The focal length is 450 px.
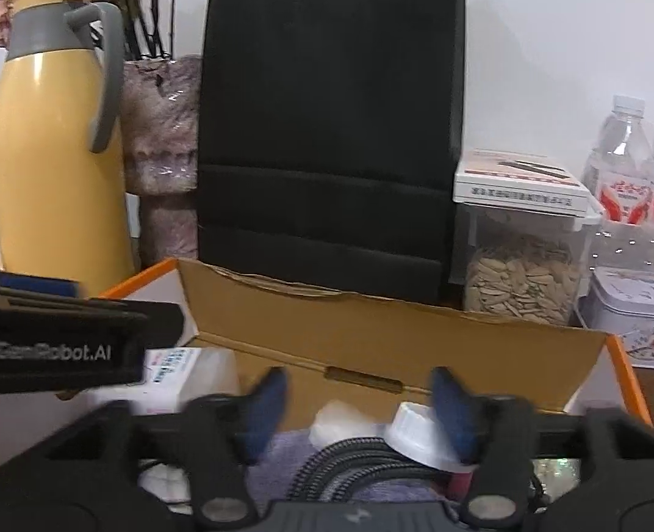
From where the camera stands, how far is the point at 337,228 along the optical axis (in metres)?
0.405

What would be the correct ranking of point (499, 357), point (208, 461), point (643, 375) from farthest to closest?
point (643, 375), point (499, 357), point (208, 461)

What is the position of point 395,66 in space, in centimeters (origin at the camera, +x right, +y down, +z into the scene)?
(5.2, -15.9, 33.7)

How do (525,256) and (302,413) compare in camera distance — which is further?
(525,256)

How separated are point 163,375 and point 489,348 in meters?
0.200

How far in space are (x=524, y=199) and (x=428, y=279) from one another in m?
0.119

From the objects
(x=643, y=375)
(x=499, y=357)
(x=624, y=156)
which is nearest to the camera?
(x=499, y=357)

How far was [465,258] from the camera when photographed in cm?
38.1

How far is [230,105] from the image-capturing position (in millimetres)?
409

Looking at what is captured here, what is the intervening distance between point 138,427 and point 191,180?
0.406 metres

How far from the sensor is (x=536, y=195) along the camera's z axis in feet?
0.935

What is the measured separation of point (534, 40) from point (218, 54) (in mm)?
311

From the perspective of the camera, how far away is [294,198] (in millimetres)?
411

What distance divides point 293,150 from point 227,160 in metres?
0.072

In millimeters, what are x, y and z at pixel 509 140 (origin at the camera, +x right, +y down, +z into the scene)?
(184, -129, 425)

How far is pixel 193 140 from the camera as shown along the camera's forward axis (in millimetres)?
445

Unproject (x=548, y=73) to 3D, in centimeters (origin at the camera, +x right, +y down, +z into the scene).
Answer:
(21.7, -19.3, 38.6)

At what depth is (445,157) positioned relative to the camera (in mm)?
341

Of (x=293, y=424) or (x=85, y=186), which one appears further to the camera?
(x=85, y=186)

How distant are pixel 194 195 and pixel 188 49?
0.200 metres

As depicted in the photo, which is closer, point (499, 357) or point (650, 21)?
point (499, 357)

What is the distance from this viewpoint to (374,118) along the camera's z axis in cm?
35.9

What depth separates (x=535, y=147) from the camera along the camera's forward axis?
1.370ft
